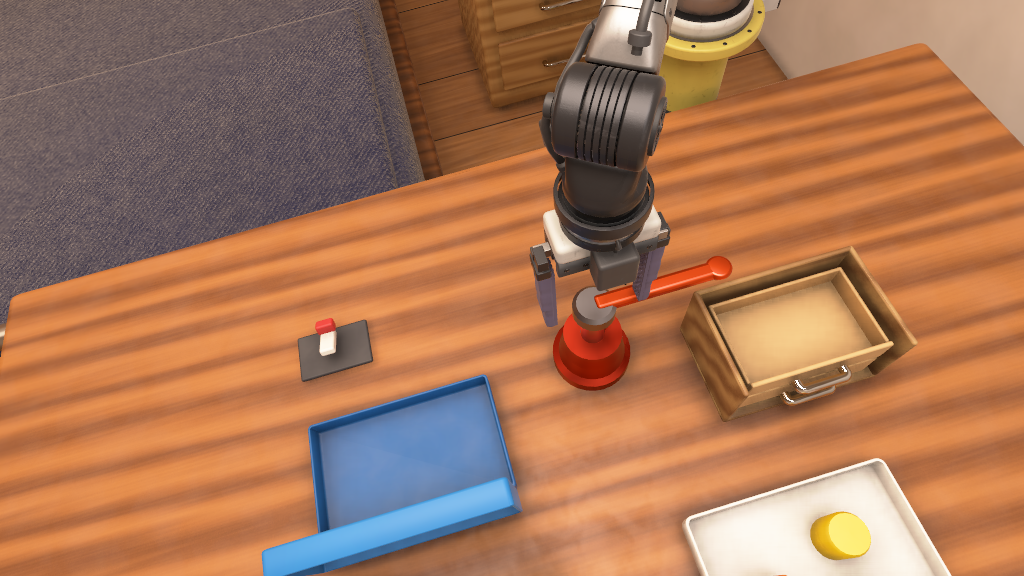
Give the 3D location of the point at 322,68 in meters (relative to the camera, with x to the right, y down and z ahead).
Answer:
(-0.468, -0.542, 1.423)

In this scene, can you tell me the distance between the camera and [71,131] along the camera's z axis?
140.3cm

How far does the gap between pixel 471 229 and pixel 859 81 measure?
610mm

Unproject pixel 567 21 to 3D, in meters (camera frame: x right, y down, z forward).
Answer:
(0.167, -0.802, 1.734)

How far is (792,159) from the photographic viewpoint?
79.1cm

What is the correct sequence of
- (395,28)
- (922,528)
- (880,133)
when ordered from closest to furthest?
(922,528) < (880,133) < (395,28)

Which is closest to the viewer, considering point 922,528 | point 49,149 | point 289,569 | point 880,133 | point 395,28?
point 289,569

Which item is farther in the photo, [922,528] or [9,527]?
[9,527]

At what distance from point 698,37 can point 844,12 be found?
1112 mm

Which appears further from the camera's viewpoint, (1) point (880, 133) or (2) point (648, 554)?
(1) point (880, 133)

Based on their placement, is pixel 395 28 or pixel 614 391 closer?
pixel 614 391

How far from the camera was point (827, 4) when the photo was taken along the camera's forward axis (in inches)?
64.01

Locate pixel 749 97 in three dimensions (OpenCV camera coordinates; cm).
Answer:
(35.1, -28.1, 85.1)

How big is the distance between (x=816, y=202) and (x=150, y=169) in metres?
1.357

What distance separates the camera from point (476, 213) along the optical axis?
2.623 feet

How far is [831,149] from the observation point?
0.793m

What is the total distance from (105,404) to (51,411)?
70 millimetres

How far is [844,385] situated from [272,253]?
28.96 inches

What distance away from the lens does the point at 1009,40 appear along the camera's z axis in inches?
45.58

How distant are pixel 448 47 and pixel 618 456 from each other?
1881 mm

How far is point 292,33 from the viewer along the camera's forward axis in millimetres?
1499

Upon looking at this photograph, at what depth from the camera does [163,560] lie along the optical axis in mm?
622

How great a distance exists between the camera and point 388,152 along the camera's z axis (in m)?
1.292
